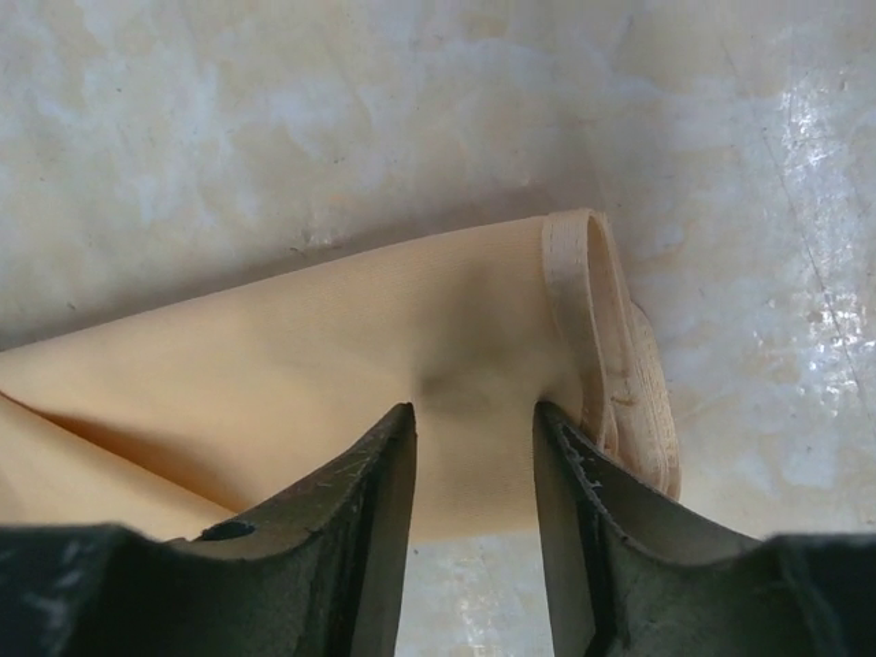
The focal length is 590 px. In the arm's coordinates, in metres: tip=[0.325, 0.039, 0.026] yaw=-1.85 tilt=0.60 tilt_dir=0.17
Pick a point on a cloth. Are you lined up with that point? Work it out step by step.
Cloth: at (145, 420)
Where the gripper would land, going straight down: (481, 404)
Error right in the picture: about -0.103 m
Error up in the picture: about -0.016 m
Picture right, in the arm's axes = (cos(yaw), sin(yaw)) = (cos(-1.85), sin(-1.85)) = (-0.276, -0.961)
Picture up, in the arm's axes = (-sin(yaw), cos(yaw)) = (0.961, -0.276)
Move = error right * picture right + error up * picture up = -0.103 * (-0.276, -0.961) + (-0.016) * (0.961, -0.276) = (0.013, 0.103) m
Target = tip + move = (0.325, 0.039) + (0.013, 0.103) = (0.338, 0.142) m
Length of the move = sqrt(0.013^2 + 0.103^2) = 0.104 m
Lined up (within 0.02 m)? 0.104 >= 0.02, so no
